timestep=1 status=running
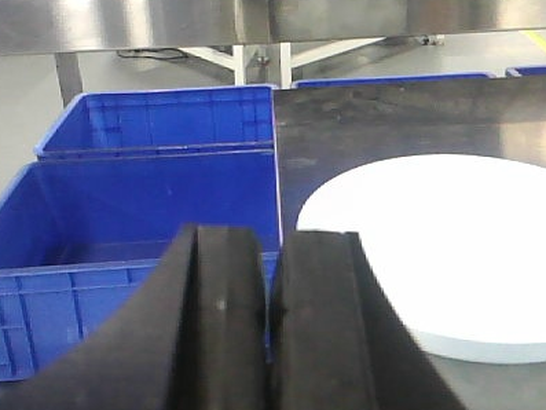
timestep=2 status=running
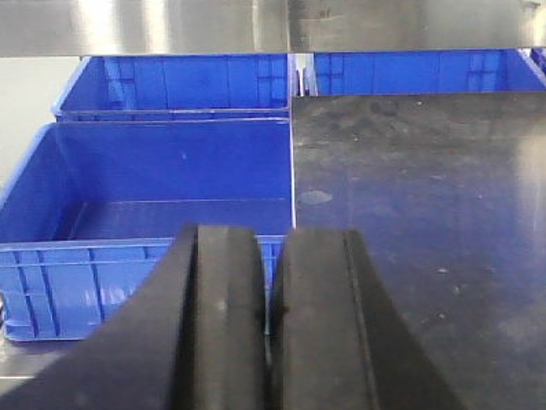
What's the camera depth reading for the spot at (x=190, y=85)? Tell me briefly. I'd say 58.3 in.
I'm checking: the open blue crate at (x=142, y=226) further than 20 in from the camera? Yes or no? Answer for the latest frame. Yes
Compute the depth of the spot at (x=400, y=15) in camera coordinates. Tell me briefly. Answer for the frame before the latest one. It's 24.3 in away.
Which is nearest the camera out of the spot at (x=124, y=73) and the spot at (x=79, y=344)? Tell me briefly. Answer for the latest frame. the spot at (x=79, y=344)
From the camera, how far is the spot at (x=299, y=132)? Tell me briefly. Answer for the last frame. The spot at (x=299, y=132) sits about 23.1 in away.
